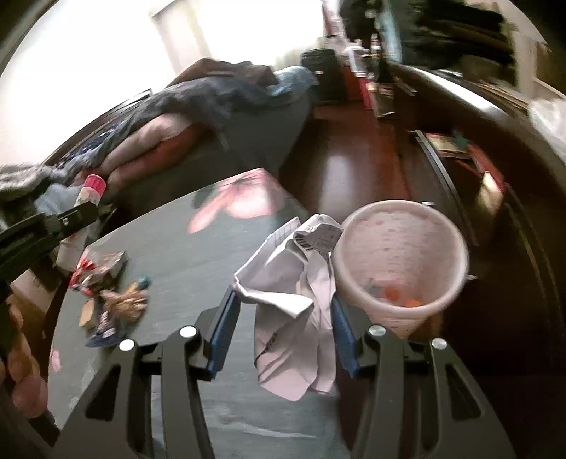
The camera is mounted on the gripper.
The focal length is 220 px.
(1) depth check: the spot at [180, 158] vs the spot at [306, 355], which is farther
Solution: the spot at [180, 158]
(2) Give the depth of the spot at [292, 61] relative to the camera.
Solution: ~217.3cm
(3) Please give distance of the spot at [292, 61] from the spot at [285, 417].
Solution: ~316.0cm
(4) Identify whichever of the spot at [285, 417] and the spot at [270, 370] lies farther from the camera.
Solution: the spot at [285, 417]
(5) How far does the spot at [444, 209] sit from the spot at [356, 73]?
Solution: ~196.7cm
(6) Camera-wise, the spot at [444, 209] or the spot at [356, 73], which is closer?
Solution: the spot at [444, 209]
